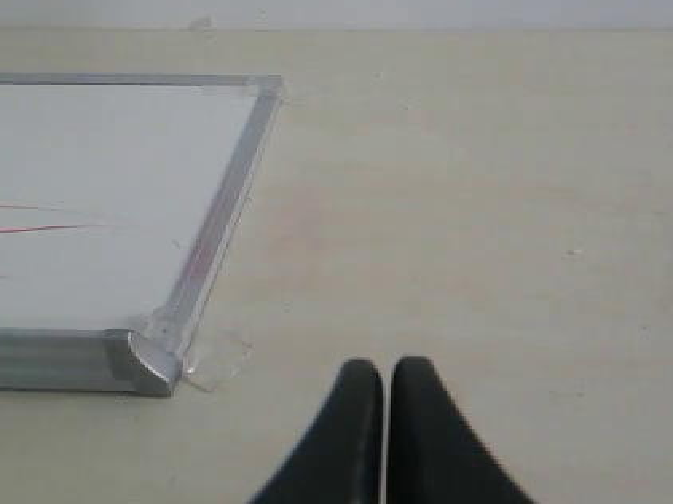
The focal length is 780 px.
Point (399, 109) — depth?
~53.7 cm
Which one is closer up, point (48, 493) or point (129, 287)?
point (48, 493)
Say which is nearer to the lens: point (420, 90) or point (247, 399).
point (247, 399)
I'd like to know the distance between point (107, 308) and point (247, 399).
~8.5 cm
